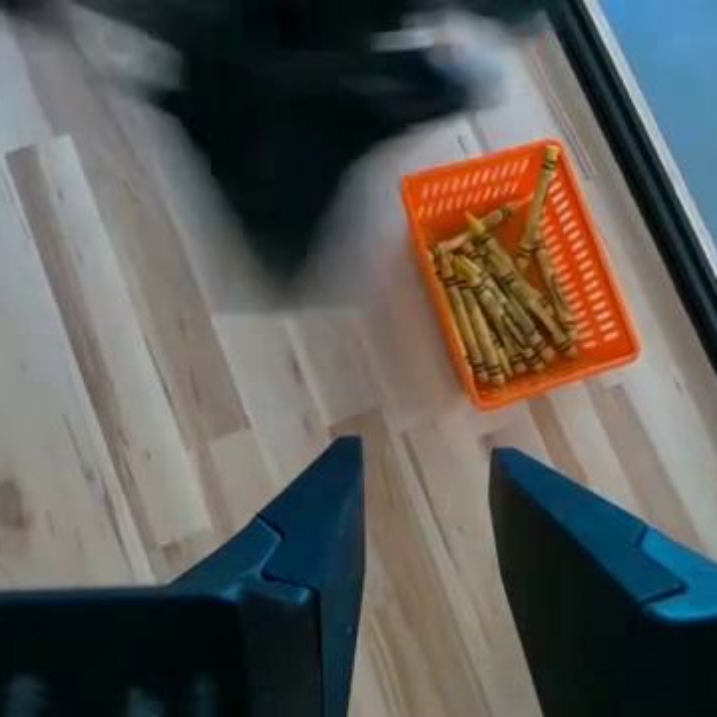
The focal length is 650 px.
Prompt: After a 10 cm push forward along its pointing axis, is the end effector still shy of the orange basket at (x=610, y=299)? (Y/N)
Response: Y.

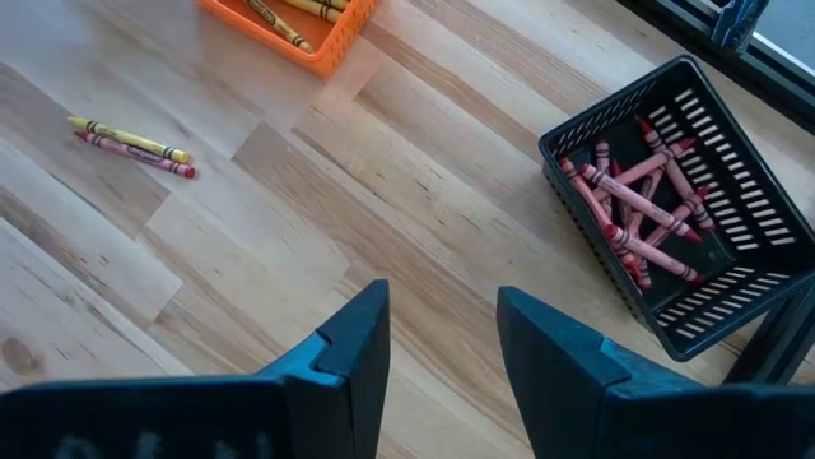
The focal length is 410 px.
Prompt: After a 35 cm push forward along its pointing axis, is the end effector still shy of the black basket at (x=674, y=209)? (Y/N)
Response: N.

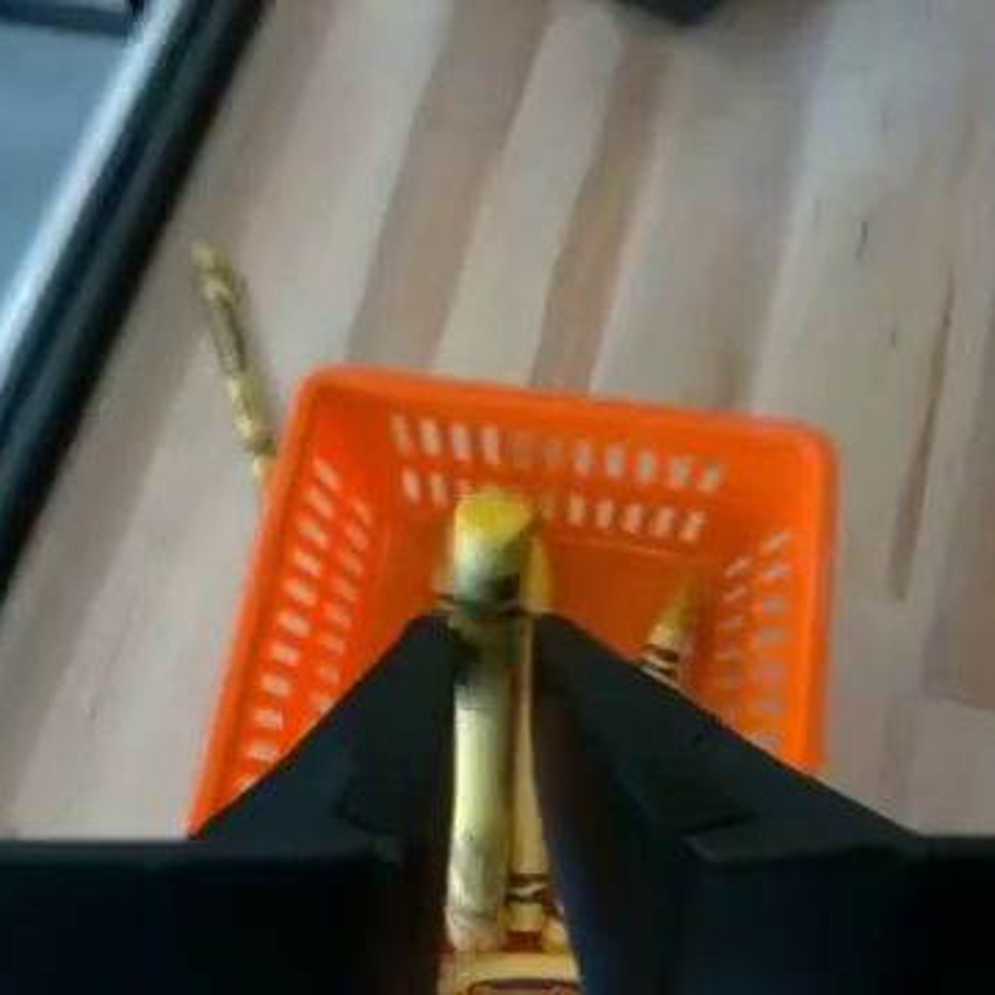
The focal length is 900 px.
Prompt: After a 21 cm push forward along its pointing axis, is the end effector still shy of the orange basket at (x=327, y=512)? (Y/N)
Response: N.

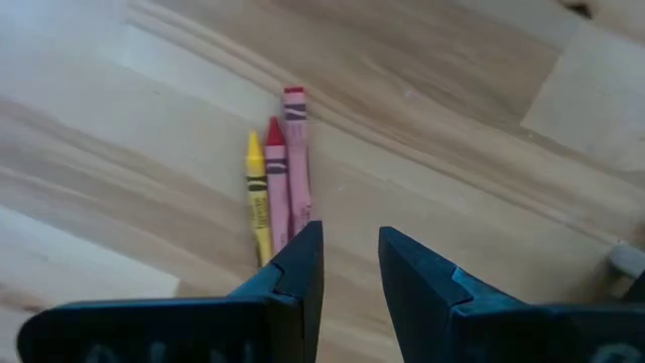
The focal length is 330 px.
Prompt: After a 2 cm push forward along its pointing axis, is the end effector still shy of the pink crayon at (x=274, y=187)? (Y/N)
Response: Y.

